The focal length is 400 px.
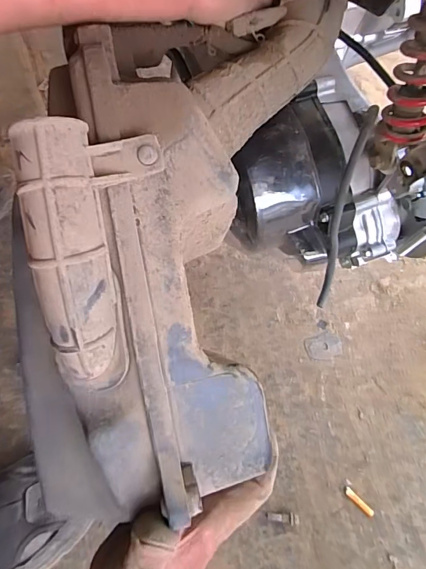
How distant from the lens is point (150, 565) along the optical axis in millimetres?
236

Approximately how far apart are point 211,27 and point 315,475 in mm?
541

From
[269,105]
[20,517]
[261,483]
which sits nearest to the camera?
[269,105]

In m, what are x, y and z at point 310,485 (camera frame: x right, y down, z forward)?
(0.126, 0.252, 0.561)

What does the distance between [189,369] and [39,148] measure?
0.136 metres

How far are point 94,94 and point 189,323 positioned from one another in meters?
0.133

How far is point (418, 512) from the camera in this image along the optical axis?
0.553 metres

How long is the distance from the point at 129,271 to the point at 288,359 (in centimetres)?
45.0

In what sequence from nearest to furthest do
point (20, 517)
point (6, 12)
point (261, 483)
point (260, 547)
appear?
point (6, 12) < point (261, 483) < point (20, 517) < point (260, 547)

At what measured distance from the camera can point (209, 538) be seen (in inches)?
11.20

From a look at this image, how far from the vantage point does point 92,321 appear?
19.5cm

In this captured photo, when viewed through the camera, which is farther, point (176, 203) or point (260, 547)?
point (260, 547)

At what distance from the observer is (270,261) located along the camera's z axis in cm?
65.8

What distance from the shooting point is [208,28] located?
0.837ft

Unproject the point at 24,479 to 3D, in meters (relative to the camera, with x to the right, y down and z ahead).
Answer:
(-0.212, 0.213, 0.492)

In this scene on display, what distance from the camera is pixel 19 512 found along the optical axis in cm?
47.8

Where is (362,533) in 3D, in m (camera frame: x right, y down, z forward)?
(0.186, 0.300, 0.547)

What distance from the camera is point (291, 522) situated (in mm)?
546

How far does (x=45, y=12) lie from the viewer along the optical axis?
212 millimetres

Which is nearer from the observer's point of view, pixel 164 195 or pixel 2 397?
pixel 164 195

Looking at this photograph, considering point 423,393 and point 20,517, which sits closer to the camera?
point 20,517

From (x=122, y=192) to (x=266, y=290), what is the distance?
0.465 meters

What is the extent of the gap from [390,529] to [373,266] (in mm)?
352
